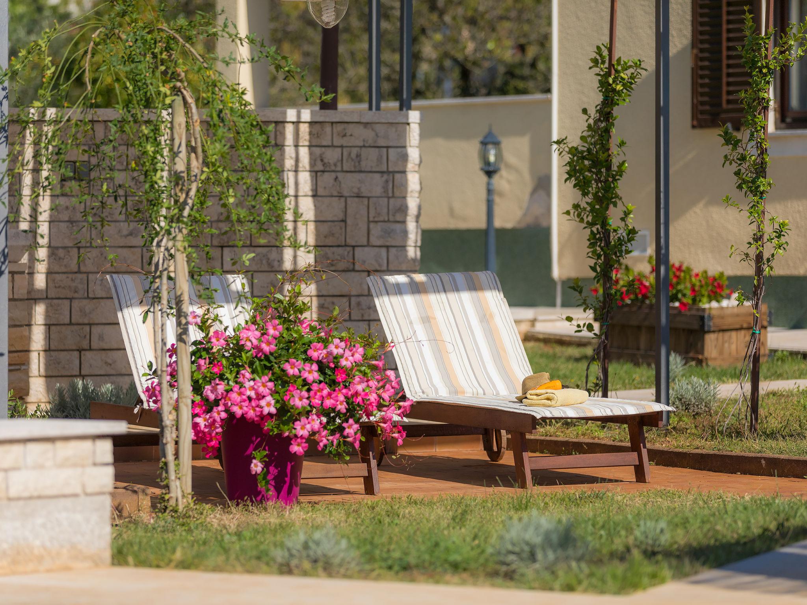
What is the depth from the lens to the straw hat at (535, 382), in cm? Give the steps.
Edge pixels: (521, 388), (549, 373)
True size across the view ≈ 16.5 cm
Size in the image = √((549 − 521)² + (388 − 373)²) = 32 px
Focal length ≈ 2410 px
Distance from the camera = focal length × true size / size in the image = 2410 × 16.5 / 32 = 1242.7 cm
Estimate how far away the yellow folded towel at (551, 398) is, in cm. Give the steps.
Edge pixels: (522, 399), (588, 397)
True size across the view ≈ 32.8 cm
Size in the image = √((588 − 522)² + (399 − 397)²) = 66 px
Distance from the camera = focal length × true size / size in the image = 2410 × 32.8 / 66 = 1197.7 cm
